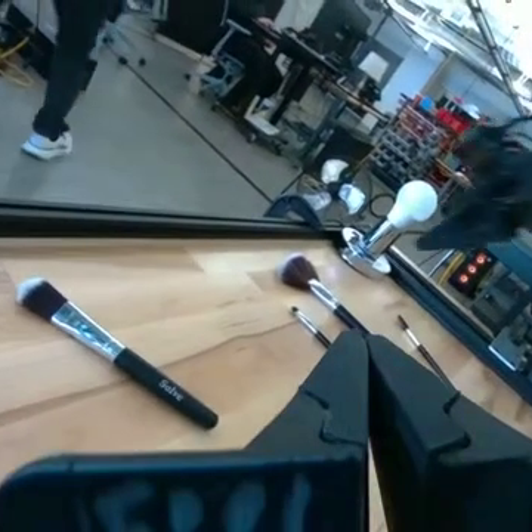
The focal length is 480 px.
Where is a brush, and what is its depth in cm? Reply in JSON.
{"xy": [42, 297], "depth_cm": 25.1}
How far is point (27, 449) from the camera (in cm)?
19.3
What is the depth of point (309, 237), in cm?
59.6
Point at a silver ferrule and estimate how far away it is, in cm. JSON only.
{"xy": [71, 318], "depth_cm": 25.2}
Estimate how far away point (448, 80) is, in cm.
335.4
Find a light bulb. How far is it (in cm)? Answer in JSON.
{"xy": [415, 201], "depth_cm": 65.6}
